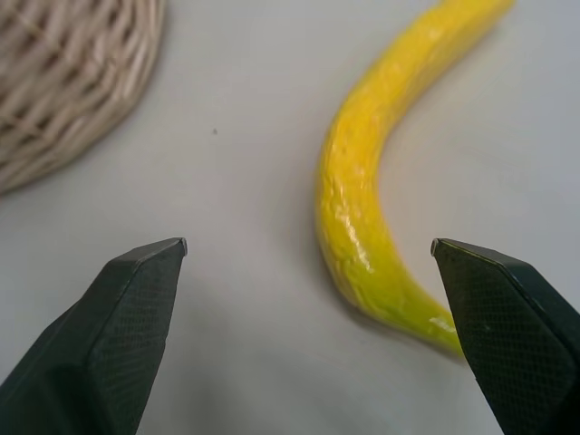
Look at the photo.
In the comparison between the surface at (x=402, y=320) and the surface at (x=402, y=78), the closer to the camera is the surface at (x=402, y=320).
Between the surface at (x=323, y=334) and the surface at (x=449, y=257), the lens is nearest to the surface at (x=449, y=257).
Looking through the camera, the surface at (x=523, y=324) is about 6cm away.
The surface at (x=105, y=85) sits 15cm from the camera.
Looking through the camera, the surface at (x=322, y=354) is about 12cm away.
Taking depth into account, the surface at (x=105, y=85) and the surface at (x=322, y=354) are 14cm apart.
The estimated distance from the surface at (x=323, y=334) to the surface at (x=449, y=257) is 5cm.
